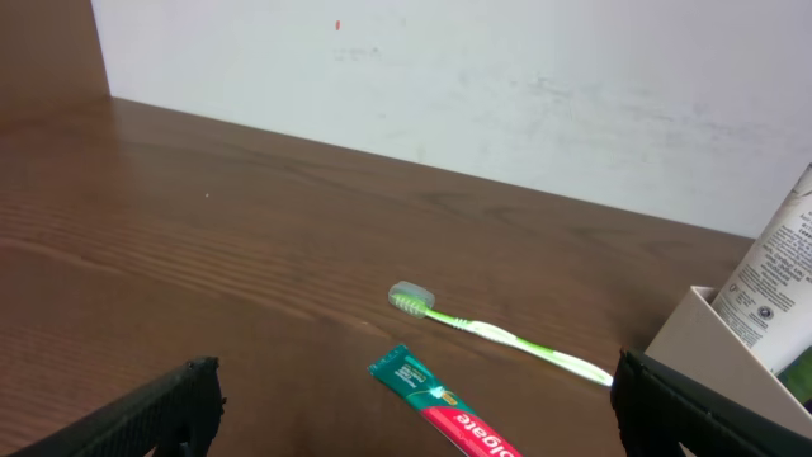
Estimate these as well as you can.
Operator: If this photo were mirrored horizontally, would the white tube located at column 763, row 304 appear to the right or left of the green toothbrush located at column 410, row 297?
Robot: left
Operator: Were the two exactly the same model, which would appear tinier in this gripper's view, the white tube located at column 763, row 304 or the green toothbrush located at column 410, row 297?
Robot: the green toothbrush
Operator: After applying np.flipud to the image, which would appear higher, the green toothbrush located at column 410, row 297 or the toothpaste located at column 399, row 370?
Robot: the toothpaste
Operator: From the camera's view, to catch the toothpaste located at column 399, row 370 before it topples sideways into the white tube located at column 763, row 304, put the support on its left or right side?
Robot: right
